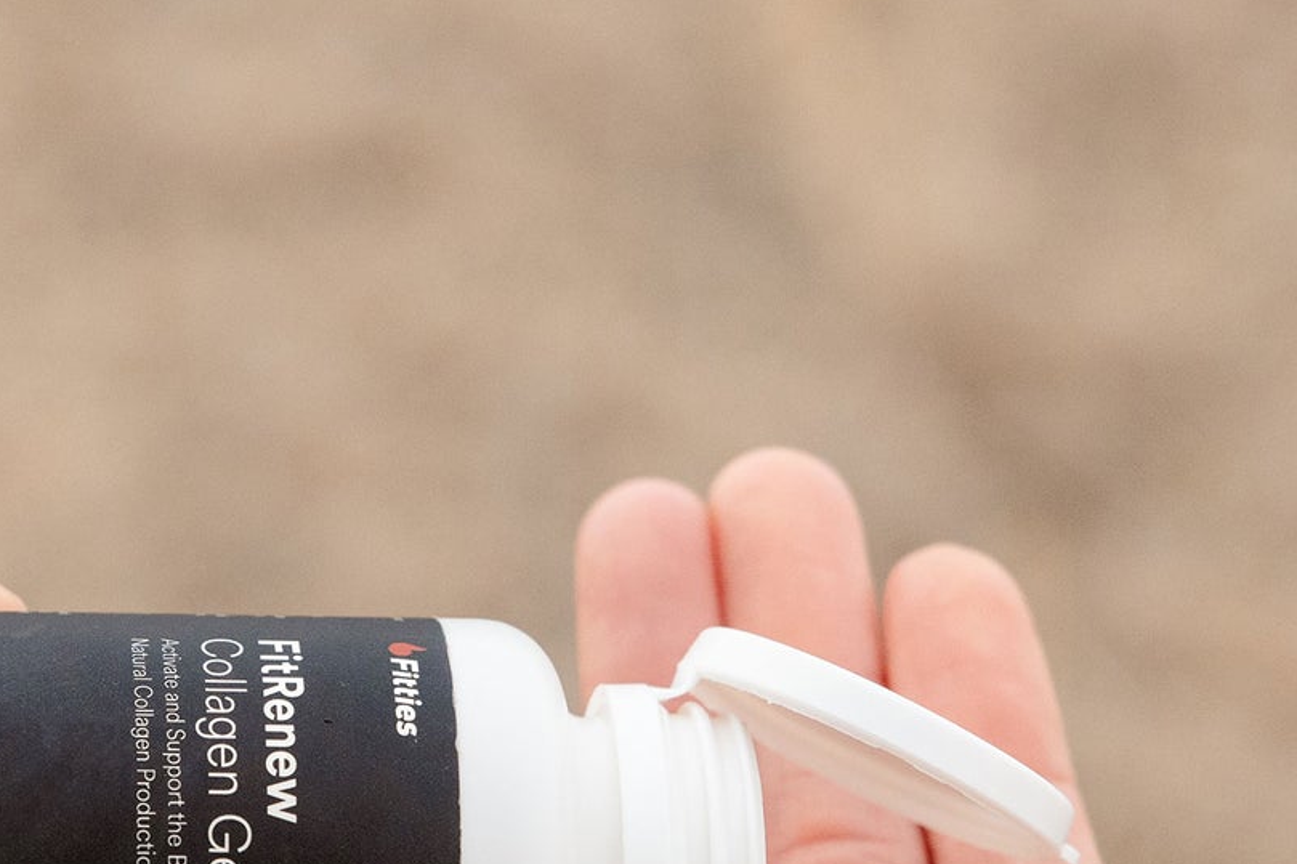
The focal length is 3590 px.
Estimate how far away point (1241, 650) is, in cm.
49.0
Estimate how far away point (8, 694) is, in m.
0.31
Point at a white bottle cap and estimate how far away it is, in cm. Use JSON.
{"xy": [876, 741], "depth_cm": 32.5}
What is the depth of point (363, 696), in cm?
31.5
